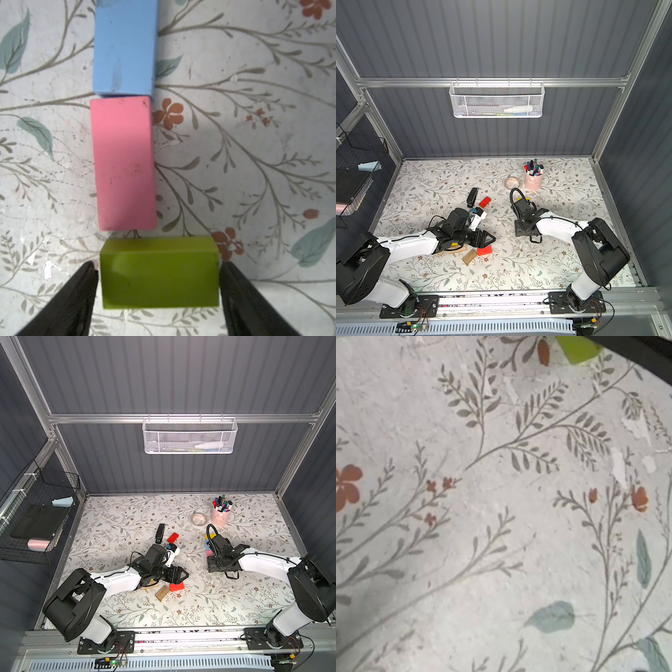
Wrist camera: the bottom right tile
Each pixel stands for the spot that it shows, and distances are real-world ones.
Any idea how far the spot at <403, 342> is from the spot at <412, 341>?
4 millimetres.
Is the distance from the camera to the spot at <524, 414> greater than the distance to the spot at <433, 664>?
Options: Yes | No
Yes
How far is the spot at <542, 360> from me, looking through this camera?
Options: 55 millimetres | 187 millimetres | 30 millimetres | 101 millimetres
187 millimetres
Work out how far the spot at <424, 544> is from the camera's viewpoint.
Options: 147 millimetres | 233 millimetres | 587 millimetres | 370 millimetres
147 millimetres
Compute the depth of the spot at <412, 341> in camera coordinates.
Options: 77 millimetres | 41 millimetres | 147 millimetres | 278 millimetres
147 millimetres
Tell me the distance from the viewpoint to the spot at <480, 435>.
Options: 274 millimetres | 460 millimetres | 164 millimetres
164 millimetres
At what distance from the camera does the spot at <403, 342> appear?
Options: 257 millimetres | 458 millimetres | 144 millimetres | 81 millimetres
144 millimetres
